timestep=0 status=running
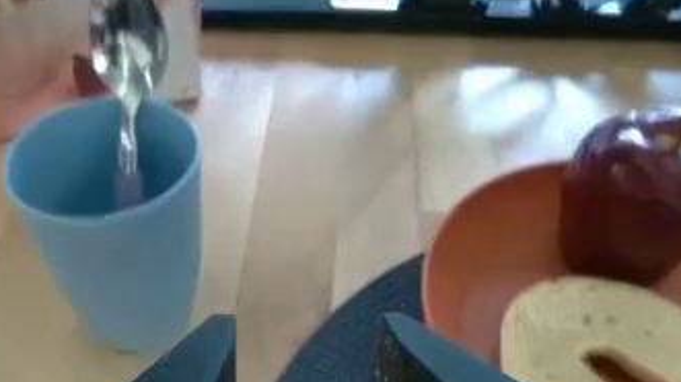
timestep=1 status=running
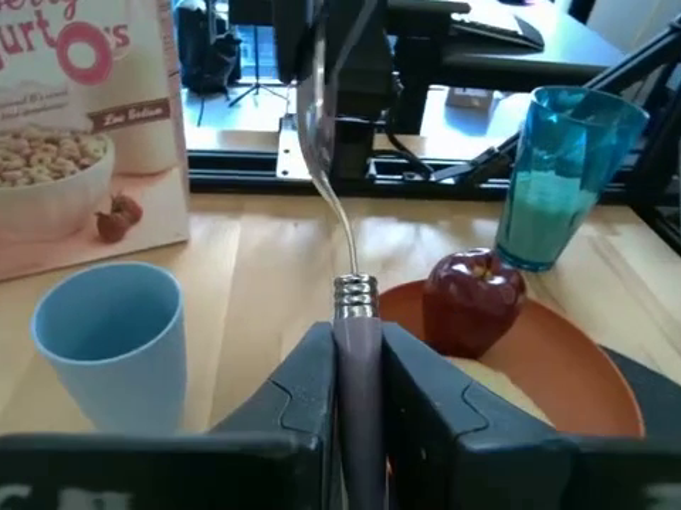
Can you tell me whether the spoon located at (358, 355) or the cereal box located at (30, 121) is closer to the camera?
the spoon

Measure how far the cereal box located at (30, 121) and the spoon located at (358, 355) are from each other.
36 centimetres

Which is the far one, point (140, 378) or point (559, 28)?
point (559, 28)

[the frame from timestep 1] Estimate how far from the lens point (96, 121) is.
35 centimetres

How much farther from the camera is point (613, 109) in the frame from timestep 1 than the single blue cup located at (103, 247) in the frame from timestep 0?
17 centimetres

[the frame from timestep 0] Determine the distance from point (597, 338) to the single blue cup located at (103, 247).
20 centimetres

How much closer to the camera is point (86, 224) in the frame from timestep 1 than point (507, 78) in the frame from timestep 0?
9 centimetres

